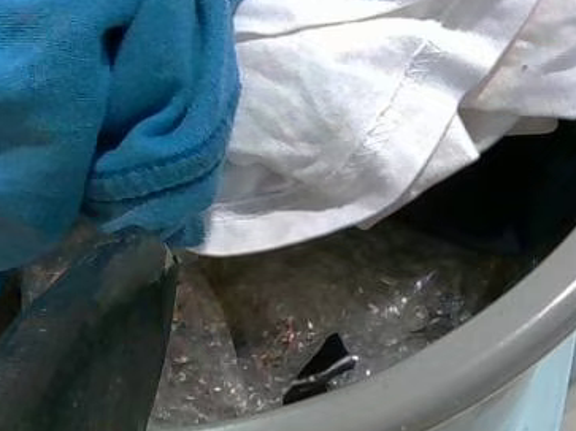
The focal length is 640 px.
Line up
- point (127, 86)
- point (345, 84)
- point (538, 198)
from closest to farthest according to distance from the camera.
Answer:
point (127, 86) < point (345, 84) < point (538, 198)

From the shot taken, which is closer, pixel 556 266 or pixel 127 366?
pixel 127 366

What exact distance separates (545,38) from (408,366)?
8.6cm

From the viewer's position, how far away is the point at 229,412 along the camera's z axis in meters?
0.185

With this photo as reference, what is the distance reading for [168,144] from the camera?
0.133 metres

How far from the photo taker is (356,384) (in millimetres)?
140

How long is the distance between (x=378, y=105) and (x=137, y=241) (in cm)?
7.6

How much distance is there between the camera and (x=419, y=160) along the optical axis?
0.159m

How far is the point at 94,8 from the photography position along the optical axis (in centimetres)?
11.6

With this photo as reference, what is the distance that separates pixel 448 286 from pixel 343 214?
7.7 centimetres

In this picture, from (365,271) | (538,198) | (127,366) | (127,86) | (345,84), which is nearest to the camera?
(127,366)

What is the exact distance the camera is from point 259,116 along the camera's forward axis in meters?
0.153

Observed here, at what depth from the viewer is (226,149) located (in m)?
0.144

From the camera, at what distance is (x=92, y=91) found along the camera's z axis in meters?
0.120

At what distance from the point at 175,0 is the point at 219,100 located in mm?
22

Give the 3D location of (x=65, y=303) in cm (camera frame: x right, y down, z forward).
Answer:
(-2.5, 1.0, 7.4)

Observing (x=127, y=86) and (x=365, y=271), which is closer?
(x=127, y=86)

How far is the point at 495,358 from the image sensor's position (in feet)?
0.439

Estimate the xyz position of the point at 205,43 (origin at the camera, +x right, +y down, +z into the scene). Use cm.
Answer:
(-1.7, -3.5, 13.6)

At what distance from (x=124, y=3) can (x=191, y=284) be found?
93mm

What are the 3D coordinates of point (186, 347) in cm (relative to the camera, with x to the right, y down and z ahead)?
(-3.0, 4.0, 18.9)

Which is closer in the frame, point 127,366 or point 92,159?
point 127,366
